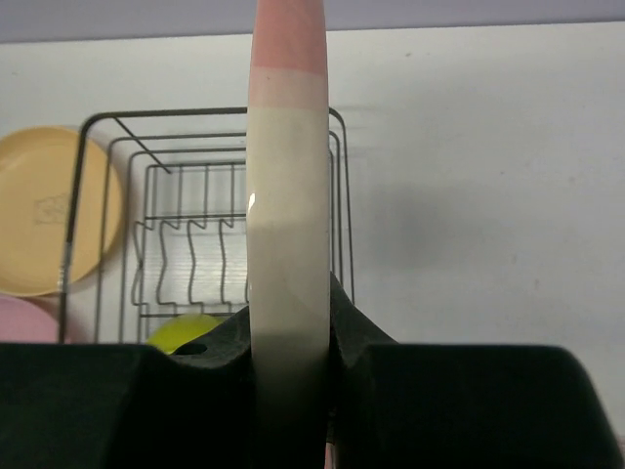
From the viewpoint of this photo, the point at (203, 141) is 0.474 m away.
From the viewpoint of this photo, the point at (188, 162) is 0.471 m away.
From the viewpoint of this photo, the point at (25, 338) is 0.435 m away.
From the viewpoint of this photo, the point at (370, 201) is 0.458 m away.
